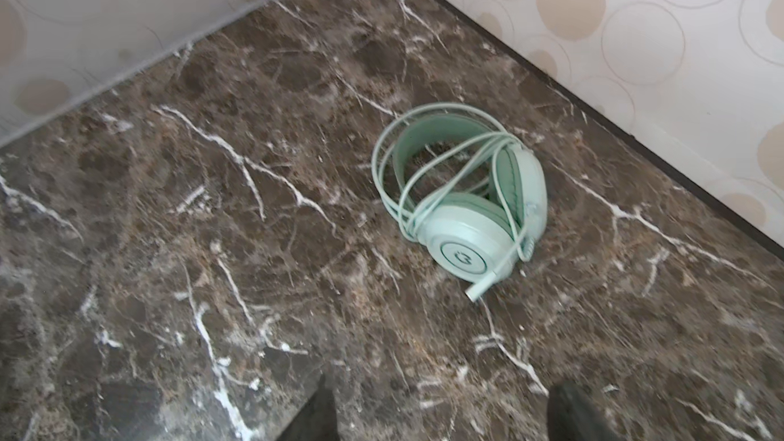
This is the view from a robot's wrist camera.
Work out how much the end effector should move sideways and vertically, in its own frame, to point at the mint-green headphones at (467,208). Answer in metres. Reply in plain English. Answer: To line the gripper up with the mint-green headphones at (467,208) in its own frame, it should move 0.025m right and 0.096m down.
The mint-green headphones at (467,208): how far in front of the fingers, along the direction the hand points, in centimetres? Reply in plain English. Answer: The mint-green headphones at (467,208) lies ahead of the gripper tips, along the gripper axis, by 25.3cm.
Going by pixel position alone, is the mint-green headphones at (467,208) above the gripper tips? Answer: Yes.
